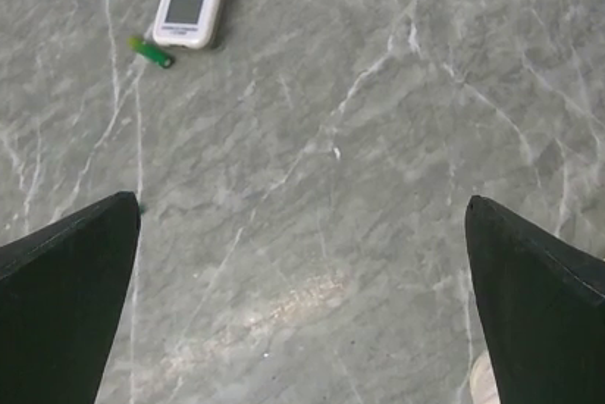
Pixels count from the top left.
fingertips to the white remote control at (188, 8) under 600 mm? Yes.
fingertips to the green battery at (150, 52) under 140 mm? No.
